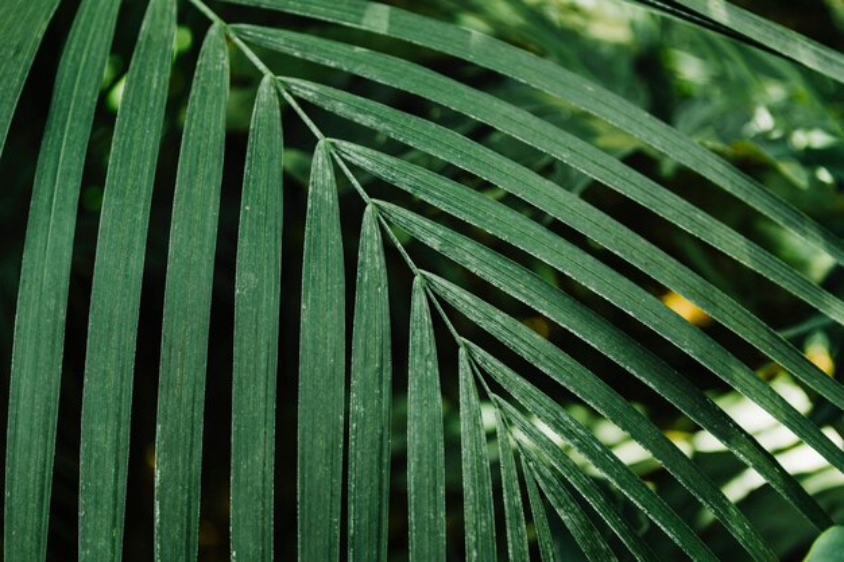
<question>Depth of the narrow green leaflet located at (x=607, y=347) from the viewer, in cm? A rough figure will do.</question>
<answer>roughly 70 cm</answer>
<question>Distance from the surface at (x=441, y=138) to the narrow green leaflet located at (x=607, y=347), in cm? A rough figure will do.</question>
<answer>roughly 17 cm</answer>
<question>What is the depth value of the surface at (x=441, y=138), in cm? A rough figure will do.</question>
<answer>roughly 74 cm</answer>
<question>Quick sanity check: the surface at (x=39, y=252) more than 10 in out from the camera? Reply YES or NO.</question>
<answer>YES</answer>
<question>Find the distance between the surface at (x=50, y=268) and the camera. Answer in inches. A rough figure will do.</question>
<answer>roughly 28 in</answer>
